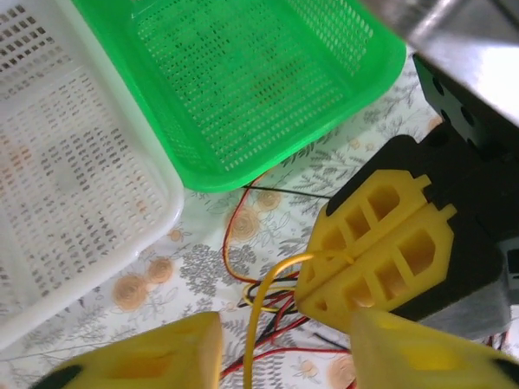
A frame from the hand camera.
If the photo were rotated a quarter turn counterclockwise, would the white basket at (91, 188) end up nearer the top or bottom? Answer in JSON. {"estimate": "bottom"}
Swinging the camera left or right: which one points it more away from the white basket at (91, 188)? Answer in JSON. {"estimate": "right"}
